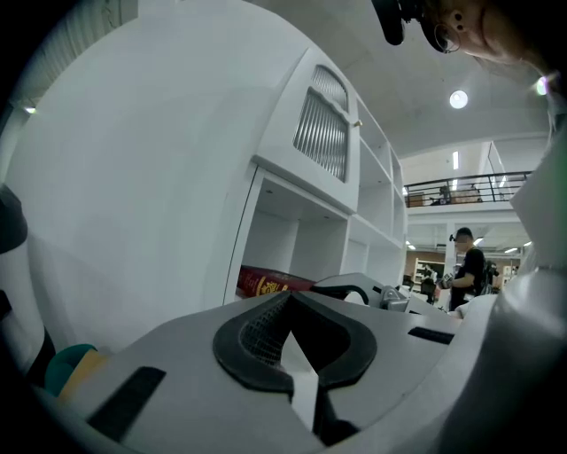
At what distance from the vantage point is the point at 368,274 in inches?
33.53

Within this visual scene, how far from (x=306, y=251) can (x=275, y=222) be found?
0.154 m

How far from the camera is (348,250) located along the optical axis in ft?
2.473

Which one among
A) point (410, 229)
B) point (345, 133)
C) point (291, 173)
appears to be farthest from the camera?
point (410, 229)

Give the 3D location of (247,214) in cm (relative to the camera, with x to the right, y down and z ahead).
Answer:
(-6.0, -1.9, 20.2)

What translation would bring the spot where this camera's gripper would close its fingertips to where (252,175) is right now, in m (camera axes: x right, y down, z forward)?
(-0.062, -0.136, 0.096)

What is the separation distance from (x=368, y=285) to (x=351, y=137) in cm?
42.0

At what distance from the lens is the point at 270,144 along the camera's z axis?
0.206 metres

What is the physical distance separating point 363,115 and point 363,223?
24.65 inches

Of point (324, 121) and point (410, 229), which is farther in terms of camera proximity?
point (410, 229)

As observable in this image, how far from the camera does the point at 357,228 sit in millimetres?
477

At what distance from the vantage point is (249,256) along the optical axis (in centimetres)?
42.8

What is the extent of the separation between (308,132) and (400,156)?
16.108 ft

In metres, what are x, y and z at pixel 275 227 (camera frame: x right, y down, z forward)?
(-0.041, 0.005, 0.483)

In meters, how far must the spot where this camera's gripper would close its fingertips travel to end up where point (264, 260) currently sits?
0.363

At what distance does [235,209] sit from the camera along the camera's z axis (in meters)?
0.192

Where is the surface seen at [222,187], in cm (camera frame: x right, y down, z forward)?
(-9.4, -5.7, 18.3)

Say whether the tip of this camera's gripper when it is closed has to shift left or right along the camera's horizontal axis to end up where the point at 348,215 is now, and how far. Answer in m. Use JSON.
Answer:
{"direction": "right", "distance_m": 0.163}

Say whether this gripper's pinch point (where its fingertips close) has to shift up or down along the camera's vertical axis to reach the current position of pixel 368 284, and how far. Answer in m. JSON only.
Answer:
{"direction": "down", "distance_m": 0.029}

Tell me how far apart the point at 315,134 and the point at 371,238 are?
1.793ft

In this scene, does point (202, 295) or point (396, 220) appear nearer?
point (202, 295)

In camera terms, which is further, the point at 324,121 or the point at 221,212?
the point at 324,121

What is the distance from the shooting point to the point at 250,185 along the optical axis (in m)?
0.205

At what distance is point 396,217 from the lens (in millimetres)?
765

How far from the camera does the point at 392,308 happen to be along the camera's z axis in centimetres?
11.7

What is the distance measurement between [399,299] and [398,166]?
1.106m

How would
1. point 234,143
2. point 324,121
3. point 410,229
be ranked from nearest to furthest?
point 234,143 < point 324,121 < point 410,229
